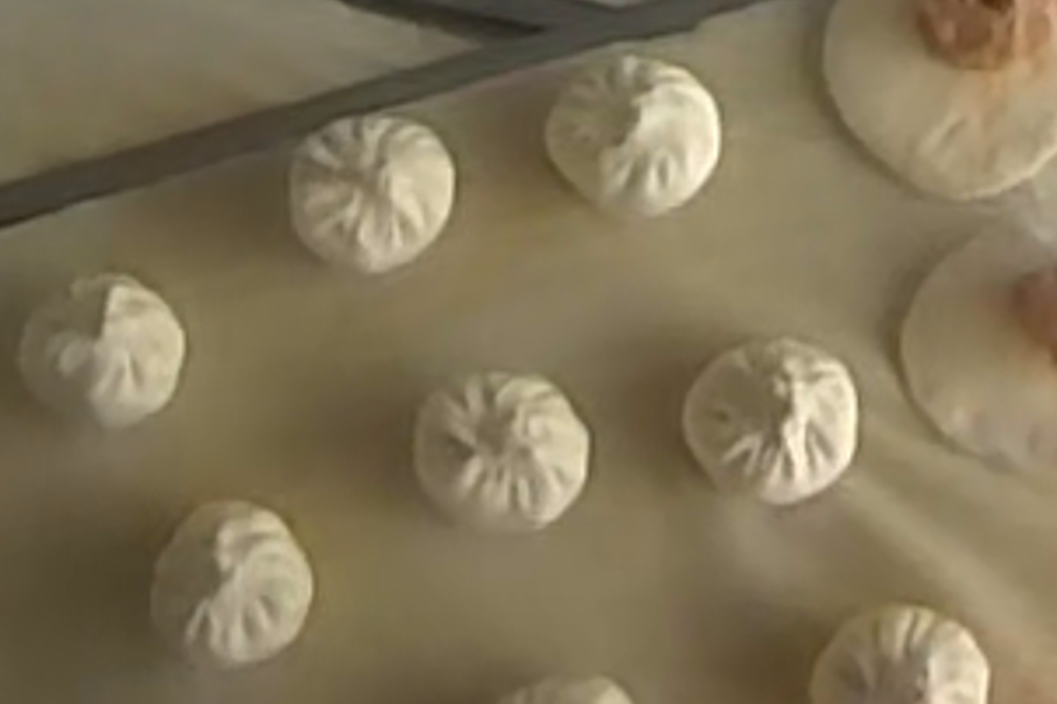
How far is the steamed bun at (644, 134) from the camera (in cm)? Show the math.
Edges: (542, 134), (723, 135)
Physical span: about 6.1 cm
Apparent span = sqrt((723 - 542)^2 + (135 - 134)^2) = 181 px
Focal length: about 2060 px
Distance = focal length * physical span / apparent span = 2060 * 6.1 / 181 = 69.4 cm
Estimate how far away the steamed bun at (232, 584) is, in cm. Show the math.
Edges: (229, 499), (229, 669)
Physical span: about 5.7 cm
Apparent span = 669 - 499 = 170 px
Distance = focal length * physical span / apparent span = 2060 * 5.7 / 170 = 69.1 cm
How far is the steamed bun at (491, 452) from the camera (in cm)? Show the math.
Edges: (412, 451), (591, 451)
Physical span: about 6.0 cm
Apparent span = 591 - 412 = 179 px
Distance = focal length * physical span / apparent span = 2060 * 6.0 / 179 = 69.1 cm
